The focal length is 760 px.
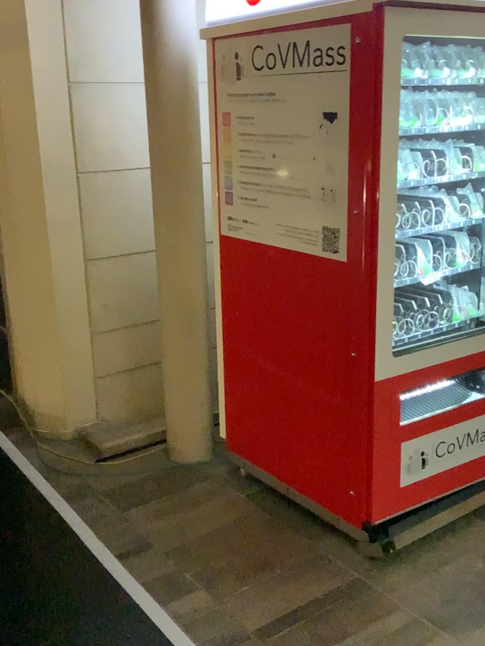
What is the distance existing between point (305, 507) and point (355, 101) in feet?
5.12

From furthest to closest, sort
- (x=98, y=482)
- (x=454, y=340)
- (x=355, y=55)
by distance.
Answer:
(x=98, y=482)
(x=454, y=340)
(x=355, y=55)

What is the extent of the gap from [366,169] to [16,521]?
174 cm

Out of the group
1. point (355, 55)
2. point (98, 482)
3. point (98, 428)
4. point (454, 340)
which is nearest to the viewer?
point (355, 55)

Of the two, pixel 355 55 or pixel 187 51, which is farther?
pixel 187 51

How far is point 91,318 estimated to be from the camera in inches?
144

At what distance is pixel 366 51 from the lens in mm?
2209

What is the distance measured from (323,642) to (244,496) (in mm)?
932

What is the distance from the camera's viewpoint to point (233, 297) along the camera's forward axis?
3.06m

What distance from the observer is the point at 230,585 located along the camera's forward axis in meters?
2.55

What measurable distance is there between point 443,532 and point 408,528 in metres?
0.14

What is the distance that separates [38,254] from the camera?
11.3 ft

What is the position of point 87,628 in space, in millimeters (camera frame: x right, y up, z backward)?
(-455, -899, -2277)

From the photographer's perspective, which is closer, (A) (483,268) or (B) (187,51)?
(B) (187,51)

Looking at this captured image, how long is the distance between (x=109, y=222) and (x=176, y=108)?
2.67ft

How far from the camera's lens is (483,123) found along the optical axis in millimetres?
3691

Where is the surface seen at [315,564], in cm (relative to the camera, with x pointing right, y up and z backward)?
(26, -84, -265)

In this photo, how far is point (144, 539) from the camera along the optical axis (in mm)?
2823

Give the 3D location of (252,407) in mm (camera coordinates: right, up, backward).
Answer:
(38, -345, -3103)

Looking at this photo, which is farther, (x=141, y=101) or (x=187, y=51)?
(x=141, y=101)

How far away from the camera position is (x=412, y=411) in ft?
9.09

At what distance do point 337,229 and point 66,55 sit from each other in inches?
62.5

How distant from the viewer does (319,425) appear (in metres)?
2.77
